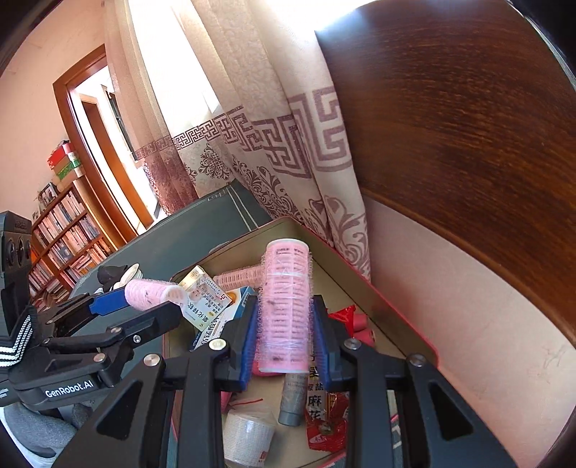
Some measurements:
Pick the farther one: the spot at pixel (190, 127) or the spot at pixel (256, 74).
The spot at pixel (190, 127)
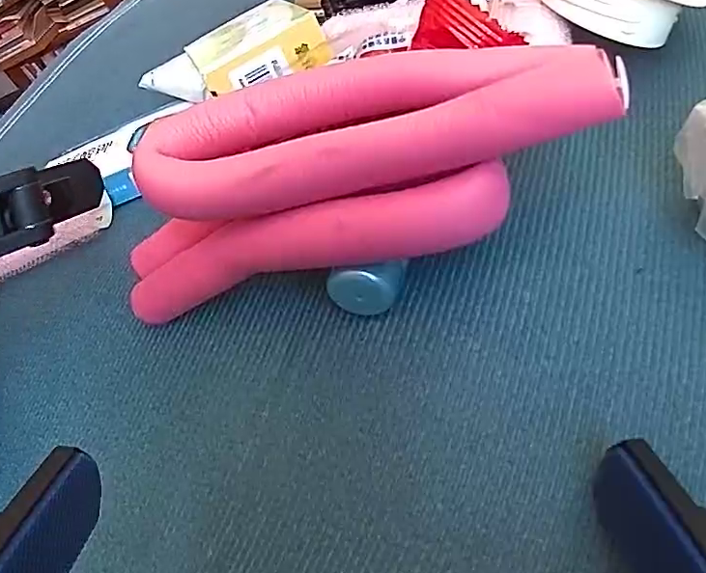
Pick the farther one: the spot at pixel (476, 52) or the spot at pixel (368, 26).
The spot at pixel (368, 26)
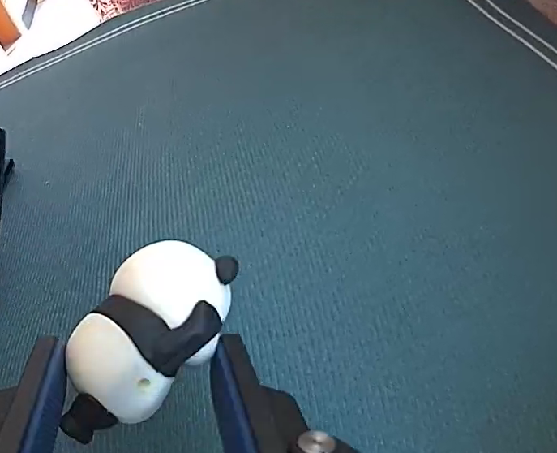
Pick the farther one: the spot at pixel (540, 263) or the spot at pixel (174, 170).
The spot at pixel (174, 170)
